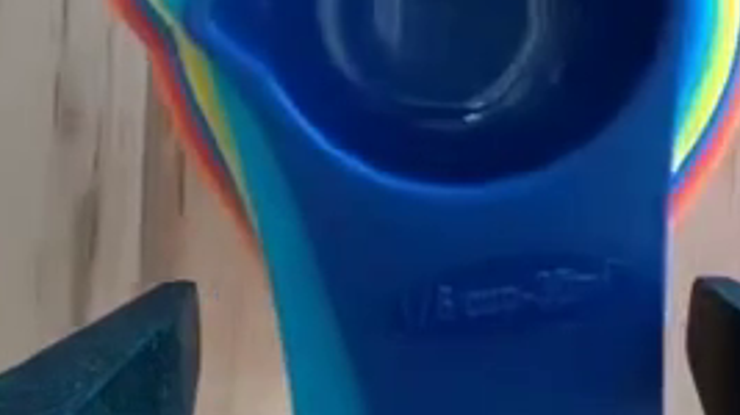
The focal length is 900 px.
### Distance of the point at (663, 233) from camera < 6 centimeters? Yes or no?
no

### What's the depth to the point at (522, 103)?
About 12 centimeters.

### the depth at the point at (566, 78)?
12 centimeters from the camera.

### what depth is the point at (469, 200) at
Somewhere near 11 centimeters.

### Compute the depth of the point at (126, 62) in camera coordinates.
18 centimeters or so.

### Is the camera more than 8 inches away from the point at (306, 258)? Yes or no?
no

